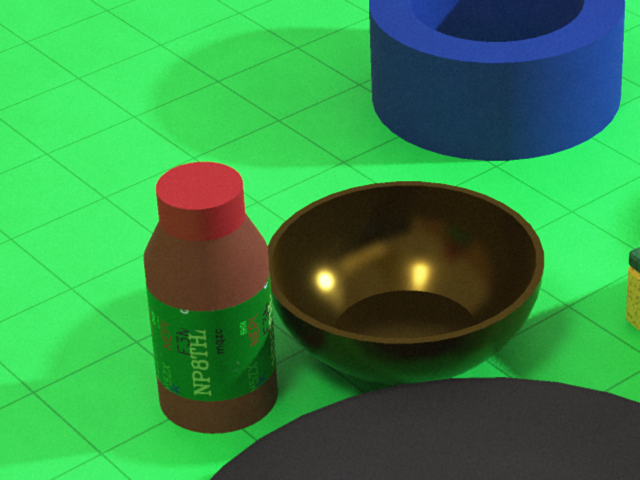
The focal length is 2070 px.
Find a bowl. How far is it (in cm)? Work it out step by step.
Location: (405, 279)
Edges: (271, 292), (543, 271)
Span in the image = sqrt((543 - 271)**2 + (292 - 271)**2) = 273 px
Actual span ~ 9.9 cm
Distance from the camera = focal length * actual span / span in the image = 2070 * 9.9 / 273 = 75.1 cm
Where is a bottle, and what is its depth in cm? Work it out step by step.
Location: (210, 302)
Edges: (196, 162), (223, 432)
Span in the image = sqrt((223 - 196)**2 + (432 - 162)**2) = 271 px
Actual span ~ 9.9 cm
Distance from the camera = focal length * actual span / span in the image = 2070 * 9.9 / 271 = 75.6 cm
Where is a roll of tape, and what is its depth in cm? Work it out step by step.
Location: (496, 79)
Edges: (371, 80), (621, 80)
Span in the image = 621 - 371 = 250 px
Actual span ~ 10.9 cm
Distance from the camera = focal length * actual span / span in the image = 2070 * 10.9 / 250 = 90.3 cm
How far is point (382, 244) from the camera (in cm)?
80.6
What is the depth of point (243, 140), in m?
0.905
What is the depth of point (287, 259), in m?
0.781
